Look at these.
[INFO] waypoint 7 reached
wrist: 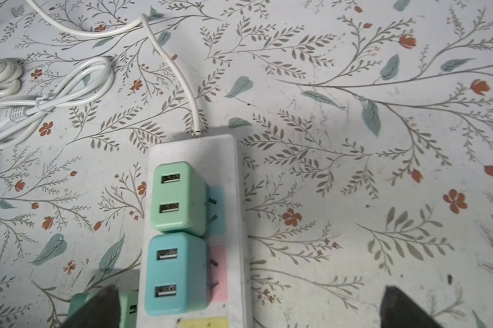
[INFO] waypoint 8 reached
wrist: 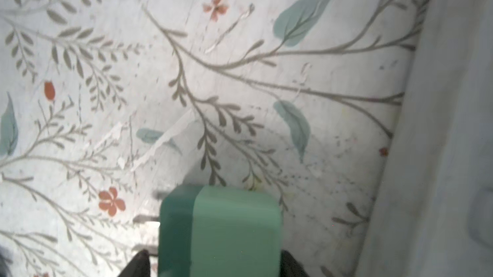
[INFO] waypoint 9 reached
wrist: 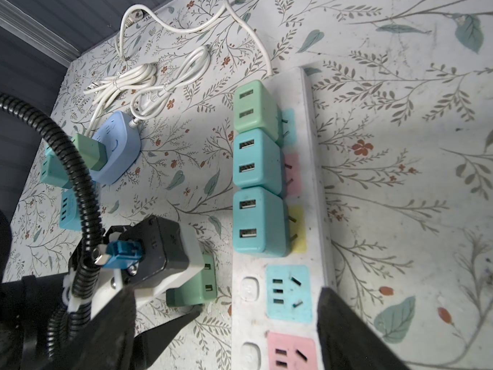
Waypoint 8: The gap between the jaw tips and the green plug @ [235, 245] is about 0.9 inches.
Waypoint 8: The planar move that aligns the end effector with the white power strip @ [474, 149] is 3.1 inches to the right and 2.1 inches up.
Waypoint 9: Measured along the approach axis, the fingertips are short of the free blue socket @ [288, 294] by 2.2 inches.
